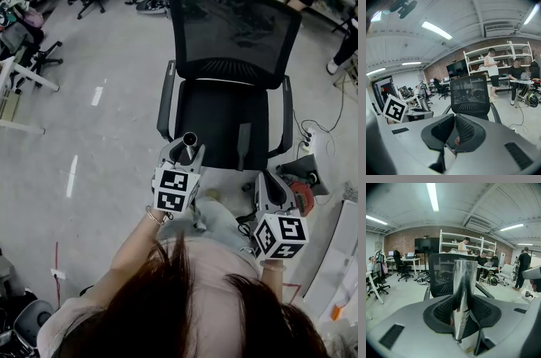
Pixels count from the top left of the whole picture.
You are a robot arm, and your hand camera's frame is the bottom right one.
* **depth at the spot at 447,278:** 0.6 m
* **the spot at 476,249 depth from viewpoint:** 3.0 m
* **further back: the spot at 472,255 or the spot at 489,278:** the spot at 472,255
